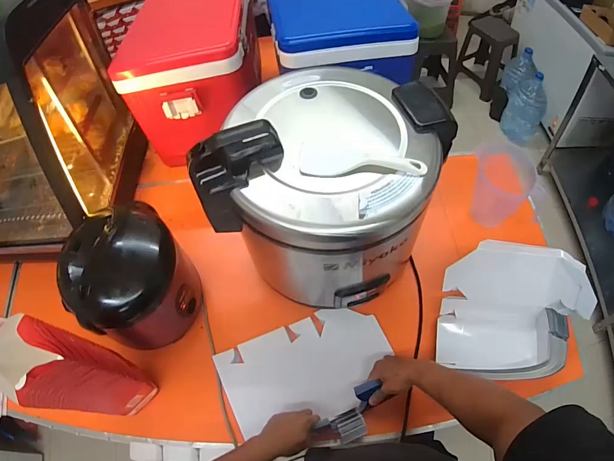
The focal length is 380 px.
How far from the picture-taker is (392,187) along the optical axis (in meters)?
0.528

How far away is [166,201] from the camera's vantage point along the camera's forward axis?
1018 mm

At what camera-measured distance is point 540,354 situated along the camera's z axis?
0.629m

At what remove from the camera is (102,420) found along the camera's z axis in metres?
0.757

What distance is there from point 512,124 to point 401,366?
1.927m

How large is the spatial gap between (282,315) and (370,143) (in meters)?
0.544

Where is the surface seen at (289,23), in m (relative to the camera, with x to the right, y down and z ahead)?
(-0.032, -0.443, 0.720)

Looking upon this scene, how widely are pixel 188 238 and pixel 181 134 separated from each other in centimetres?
27.9

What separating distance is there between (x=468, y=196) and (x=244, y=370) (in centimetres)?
71.2

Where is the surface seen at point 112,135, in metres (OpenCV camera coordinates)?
(-0.528, -0.253, 0.900)

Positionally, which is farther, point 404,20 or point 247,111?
point 404,20

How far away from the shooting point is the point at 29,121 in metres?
0.542

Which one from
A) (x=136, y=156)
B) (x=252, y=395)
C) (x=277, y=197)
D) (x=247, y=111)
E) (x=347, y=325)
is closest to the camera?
(x=277, y=197)

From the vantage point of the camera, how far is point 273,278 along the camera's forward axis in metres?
0.762

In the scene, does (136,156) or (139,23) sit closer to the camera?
(139,23)

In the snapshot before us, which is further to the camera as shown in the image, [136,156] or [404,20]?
[136,156]

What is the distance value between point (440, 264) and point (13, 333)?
0.841 m

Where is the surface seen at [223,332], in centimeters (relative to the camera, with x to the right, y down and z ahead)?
(-19.9, 25.1, 87.8)

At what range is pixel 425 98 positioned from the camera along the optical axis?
597 millimetres

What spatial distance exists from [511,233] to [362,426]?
1.888 feet

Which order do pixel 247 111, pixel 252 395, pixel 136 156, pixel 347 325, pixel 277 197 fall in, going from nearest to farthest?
pixel 277 197
pixel 247 111
pixel 252 395
pixel 347 325
pixel 136 156

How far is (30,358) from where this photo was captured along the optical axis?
0.350 m

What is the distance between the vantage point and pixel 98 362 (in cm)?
46.8
